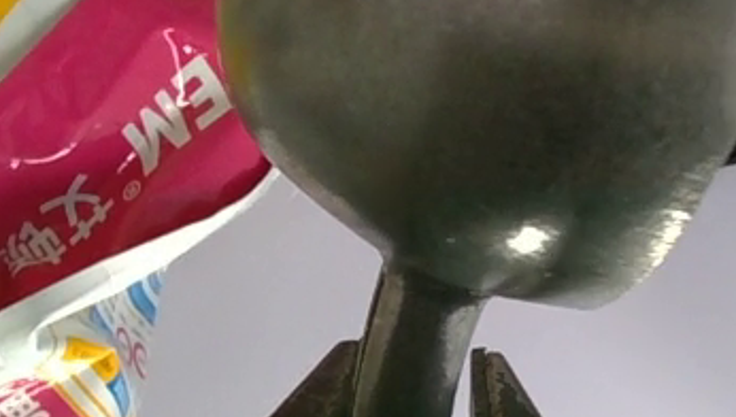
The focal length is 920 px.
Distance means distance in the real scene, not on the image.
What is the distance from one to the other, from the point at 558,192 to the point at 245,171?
0.269 meters

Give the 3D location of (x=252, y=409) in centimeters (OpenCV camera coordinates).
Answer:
(-10.2, 18.2, 84.8)

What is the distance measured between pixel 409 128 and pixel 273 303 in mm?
742

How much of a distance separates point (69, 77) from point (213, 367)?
0.559 meters

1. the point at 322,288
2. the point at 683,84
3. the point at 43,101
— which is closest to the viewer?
the point at 683,84

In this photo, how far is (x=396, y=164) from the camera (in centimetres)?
9.2

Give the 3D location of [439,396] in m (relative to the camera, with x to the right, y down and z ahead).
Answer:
(0.008, 0.021, 0.102)

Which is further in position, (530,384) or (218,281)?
(218,281)

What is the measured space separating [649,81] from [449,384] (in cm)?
4.1

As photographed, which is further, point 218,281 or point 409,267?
point 218,281

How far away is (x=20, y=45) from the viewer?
319 millimetres

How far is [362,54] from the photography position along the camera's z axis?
0.297ft

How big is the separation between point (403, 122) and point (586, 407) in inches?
28.30

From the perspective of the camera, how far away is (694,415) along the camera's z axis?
2.425ft

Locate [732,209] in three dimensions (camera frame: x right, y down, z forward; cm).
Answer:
(29.0, 0.1, 69.8)

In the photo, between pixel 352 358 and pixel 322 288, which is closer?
pixel 352 358

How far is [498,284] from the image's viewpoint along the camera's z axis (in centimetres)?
9.8

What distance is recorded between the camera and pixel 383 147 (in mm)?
92

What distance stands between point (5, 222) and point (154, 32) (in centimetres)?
8.3

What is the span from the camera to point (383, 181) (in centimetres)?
9.4

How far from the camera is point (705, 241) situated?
70.9 cm

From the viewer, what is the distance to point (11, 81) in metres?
0.318

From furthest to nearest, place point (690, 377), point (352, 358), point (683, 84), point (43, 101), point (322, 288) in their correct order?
point (322, 288) > point (690, 377) > point (43, 101) > point (352, 358) > point (683, 84)
